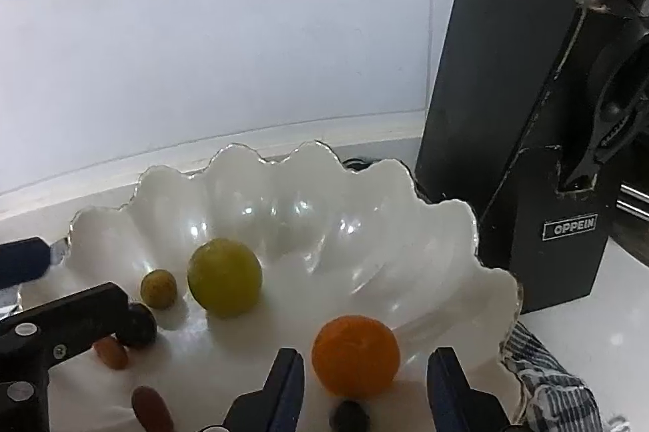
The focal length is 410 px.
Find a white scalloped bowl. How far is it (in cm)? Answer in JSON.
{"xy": [339, 239], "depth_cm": 27.7}
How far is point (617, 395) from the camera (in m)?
0.209
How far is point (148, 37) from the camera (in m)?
0.253
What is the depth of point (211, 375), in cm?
22.3
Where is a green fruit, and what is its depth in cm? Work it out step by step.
Pixel: (224, 269)
Endpoints: (207, 242), (242, 312)
Size in pixels = sqrt((242 - 207)^2 + (312 - 242)^2) = 78 px
True size ≈ 4.8 cm
Depth = focal length * true size / size in pixels = 410 * 4.8 / 78 = 25.2 cm
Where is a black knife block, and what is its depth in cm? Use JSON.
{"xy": [509, 107], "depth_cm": 18.2}
